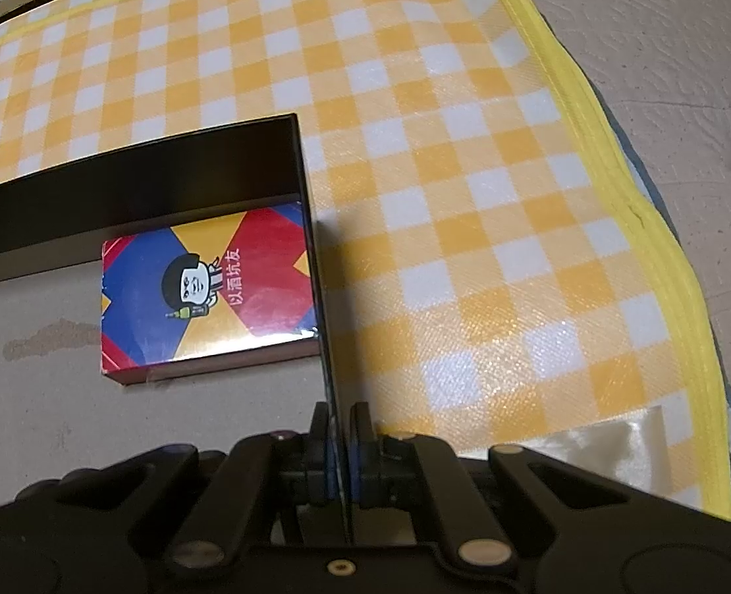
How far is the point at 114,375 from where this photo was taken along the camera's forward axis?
0.572ft

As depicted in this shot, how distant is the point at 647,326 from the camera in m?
0.164

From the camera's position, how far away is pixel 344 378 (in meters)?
0.183

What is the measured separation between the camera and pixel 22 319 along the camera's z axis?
0.199 m

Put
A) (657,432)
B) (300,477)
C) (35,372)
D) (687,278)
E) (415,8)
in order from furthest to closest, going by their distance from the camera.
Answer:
1. (415,8)
2. (35,372)
3. (687,278)
4. (657,432)
5. (300,477)

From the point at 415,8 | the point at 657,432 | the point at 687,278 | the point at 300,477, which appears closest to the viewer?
the point at 300,477

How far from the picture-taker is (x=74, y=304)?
7.88 inches

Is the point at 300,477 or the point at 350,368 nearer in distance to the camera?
the point at 300,477

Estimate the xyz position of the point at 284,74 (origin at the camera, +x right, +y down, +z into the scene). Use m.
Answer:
(-0.042, -0.118, 0.239)

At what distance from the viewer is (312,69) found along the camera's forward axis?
0.238 metres

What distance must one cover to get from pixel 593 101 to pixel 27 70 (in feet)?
1.149

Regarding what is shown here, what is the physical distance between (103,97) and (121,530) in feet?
0.874

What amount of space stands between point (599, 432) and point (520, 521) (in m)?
0.097

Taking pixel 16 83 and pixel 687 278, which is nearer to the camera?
pixel 687 278

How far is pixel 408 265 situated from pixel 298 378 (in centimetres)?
6.3

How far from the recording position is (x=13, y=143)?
234mm

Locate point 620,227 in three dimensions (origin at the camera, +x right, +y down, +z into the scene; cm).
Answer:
(10.7, -2.9, 18.5)

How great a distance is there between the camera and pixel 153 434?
179mm

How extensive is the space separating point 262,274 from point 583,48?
25.4 cm

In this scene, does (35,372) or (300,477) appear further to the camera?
(35,372)

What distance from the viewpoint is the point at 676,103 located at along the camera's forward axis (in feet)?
0.841

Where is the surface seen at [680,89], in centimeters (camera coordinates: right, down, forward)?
(21.5, -13.9, 26.1)

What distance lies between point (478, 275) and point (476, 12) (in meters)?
0.158
